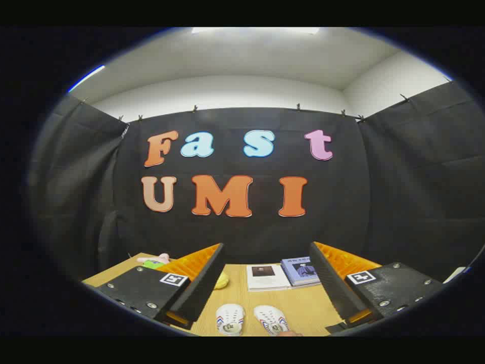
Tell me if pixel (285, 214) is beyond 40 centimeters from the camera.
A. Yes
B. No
A
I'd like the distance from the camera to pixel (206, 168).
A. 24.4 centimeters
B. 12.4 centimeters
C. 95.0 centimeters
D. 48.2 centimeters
C
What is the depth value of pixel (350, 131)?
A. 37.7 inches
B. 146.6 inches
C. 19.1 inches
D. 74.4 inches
A
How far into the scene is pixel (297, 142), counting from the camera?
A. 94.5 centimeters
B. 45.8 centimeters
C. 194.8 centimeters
A
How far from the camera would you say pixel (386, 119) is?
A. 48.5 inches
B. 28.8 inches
B
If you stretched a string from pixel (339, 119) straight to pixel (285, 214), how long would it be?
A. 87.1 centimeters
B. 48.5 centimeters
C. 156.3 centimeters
A
